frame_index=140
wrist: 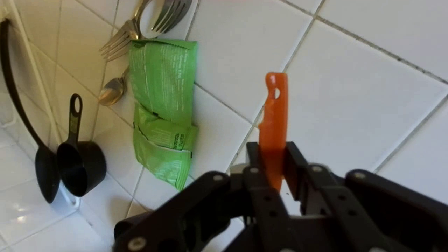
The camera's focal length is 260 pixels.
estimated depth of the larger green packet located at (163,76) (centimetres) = 28.8
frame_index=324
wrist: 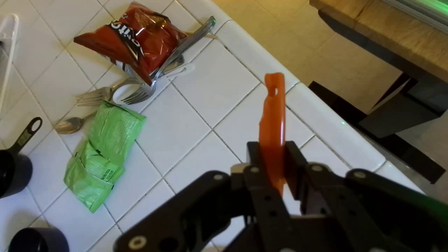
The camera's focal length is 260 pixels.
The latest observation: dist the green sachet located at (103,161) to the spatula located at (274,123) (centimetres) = 36.4
